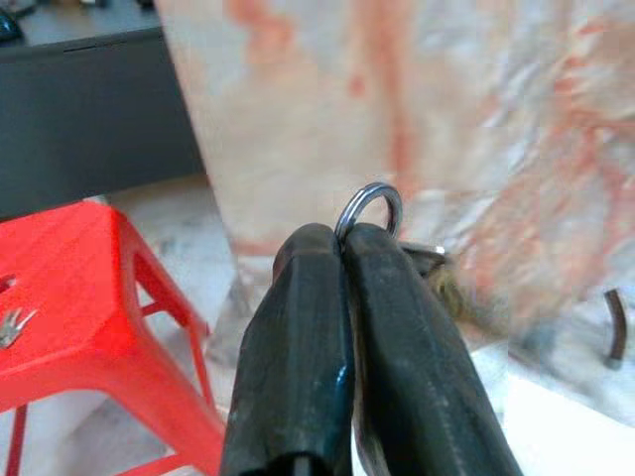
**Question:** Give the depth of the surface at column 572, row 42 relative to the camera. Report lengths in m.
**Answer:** 0.281

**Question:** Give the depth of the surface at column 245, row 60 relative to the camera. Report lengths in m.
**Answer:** 0.198

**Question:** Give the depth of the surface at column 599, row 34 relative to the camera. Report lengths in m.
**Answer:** 0.281

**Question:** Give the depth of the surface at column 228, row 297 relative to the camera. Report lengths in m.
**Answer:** 0.989

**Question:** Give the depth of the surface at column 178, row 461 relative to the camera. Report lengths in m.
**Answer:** 0.607

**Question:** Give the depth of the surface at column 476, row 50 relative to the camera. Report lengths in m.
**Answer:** 0.249

